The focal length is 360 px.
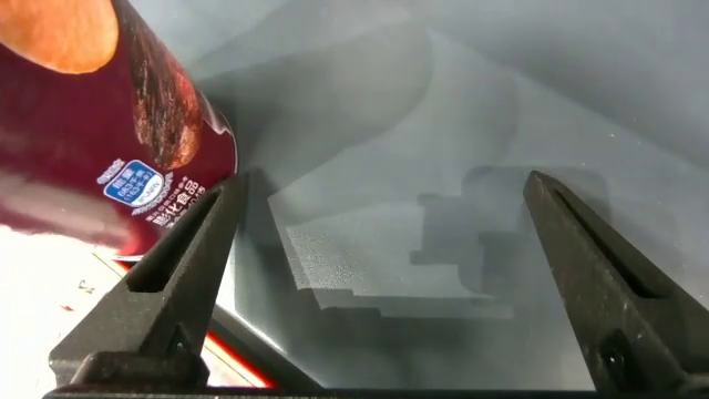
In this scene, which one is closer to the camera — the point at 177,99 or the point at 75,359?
the point at 75,359

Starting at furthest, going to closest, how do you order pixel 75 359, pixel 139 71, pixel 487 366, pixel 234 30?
pixel 234 30 > pixel 487 366 > pixel 139 71 > pixel 75 359

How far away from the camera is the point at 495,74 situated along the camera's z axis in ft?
0.482

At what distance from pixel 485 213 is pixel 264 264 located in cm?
8.0

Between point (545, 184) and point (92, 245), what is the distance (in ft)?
0.456

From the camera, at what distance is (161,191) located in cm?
10.6

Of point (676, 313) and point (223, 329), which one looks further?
point (223, 329)

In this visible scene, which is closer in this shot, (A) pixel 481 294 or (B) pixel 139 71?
(B) pixel 139 71

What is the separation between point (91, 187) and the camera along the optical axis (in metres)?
0.087

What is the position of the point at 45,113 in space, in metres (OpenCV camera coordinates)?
(-0.059, -0.017, 0.068)

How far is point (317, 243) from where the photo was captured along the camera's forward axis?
12.8 cm

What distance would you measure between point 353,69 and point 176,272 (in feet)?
0.346

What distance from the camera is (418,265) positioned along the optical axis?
125mm

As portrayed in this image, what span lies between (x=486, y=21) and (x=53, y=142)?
15.6cm

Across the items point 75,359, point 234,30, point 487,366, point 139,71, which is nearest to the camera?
point 75,359

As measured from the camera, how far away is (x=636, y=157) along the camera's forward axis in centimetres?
13.5

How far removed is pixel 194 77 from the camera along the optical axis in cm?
15.2

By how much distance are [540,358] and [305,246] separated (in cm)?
8.4

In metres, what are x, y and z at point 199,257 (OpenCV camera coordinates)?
(-0.039, 0.014, 0.091)

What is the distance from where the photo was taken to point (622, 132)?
13.8 cm

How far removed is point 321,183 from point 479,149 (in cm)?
6.0

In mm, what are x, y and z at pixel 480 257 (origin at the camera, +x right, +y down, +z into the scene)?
(42, 19, 125)

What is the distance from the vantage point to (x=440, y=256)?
0.126 m
